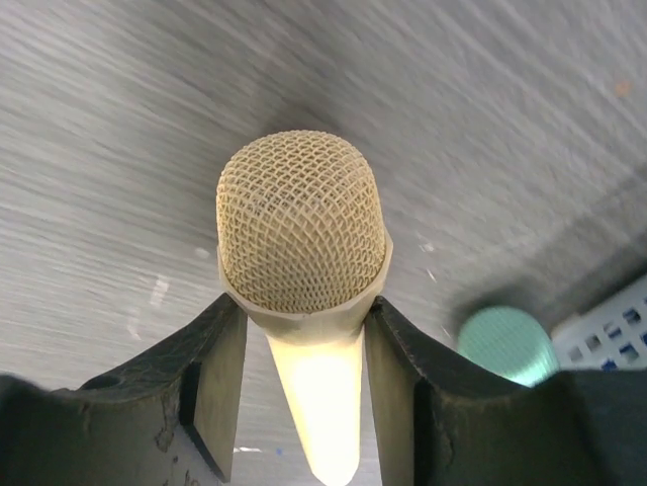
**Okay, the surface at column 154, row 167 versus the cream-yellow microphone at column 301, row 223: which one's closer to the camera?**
cream-yellow microphone at column 301, row 223

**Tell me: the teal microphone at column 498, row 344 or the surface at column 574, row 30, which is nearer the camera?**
surface at column 574, row 30

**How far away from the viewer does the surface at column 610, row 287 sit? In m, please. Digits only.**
0.223

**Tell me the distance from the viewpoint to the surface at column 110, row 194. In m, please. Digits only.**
0.129

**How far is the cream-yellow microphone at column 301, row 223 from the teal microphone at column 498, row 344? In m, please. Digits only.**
0.124

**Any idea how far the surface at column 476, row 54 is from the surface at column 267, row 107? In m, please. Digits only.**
0.061

